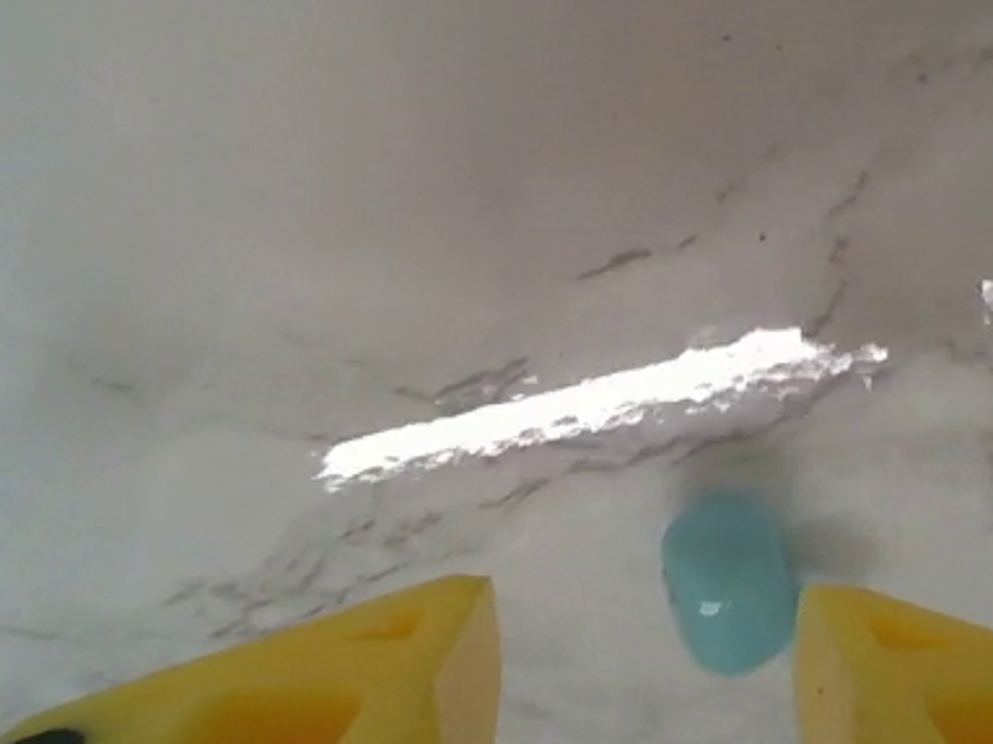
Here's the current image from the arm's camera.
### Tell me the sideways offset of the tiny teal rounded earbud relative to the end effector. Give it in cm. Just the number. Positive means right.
1.0

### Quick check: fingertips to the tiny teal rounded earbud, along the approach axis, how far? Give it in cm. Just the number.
1.9

